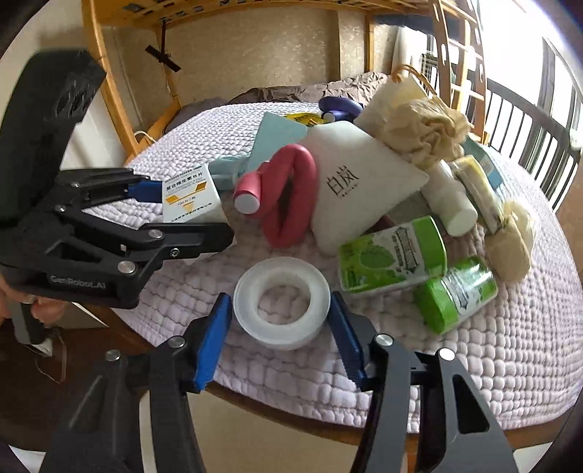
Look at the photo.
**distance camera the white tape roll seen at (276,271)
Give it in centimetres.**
12.8 cm

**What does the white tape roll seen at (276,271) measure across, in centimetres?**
5.1 cm

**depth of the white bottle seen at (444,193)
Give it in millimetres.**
116 mm

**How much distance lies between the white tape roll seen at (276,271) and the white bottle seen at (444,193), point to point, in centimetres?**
12.0 cm

